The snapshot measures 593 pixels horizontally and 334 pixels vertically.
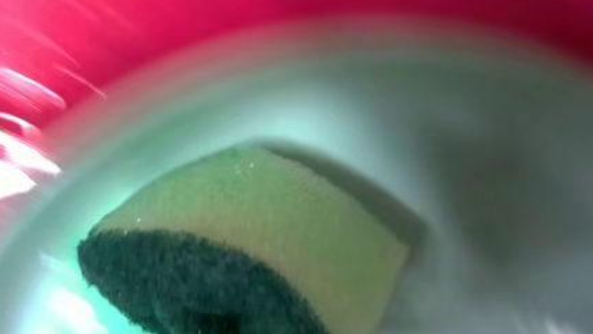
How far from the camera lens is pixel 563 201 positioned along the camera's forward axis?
11.4 cm

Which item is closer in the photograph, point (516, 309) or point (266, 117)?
point (266, 117)

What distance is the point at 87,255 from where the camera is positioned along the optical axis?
0.09m

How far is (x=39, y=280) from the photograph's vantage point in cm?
9.0

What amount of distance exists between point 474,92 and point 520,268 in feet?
0.15

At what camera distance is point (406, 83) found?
101mm

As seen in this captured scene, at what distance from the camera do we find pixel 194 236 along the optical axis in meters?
0.09

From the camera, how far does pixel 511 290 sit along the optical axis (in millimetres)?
115

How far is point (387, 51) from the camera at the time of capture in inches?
3.90

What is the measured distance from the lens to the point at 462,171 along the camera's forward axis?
107mm

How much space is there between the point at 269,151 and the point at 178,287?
34 mm

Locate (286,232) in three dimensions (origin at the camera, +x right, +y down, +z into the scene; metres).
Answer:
(-0.002, 0.014, 0.095)

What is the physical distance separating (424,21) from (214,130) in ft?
0.17

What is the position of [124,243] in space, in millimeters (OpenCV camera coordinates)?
(-35, 16, 88)

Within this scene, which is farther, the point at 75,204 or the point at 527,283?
the point at 527,283

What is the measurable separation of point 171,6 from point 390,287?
0.257 feet

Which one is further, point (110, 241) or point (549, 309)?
point (549, 309)

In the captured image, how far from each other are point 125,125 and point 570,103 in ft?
0.33

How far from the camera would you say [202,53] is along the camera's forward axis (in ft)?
0.30

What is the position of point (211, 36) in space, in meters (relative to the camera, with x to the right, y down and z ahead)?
(-0.017, -0.026, 0.091)

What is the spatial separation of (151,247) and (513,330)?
3.58 inches
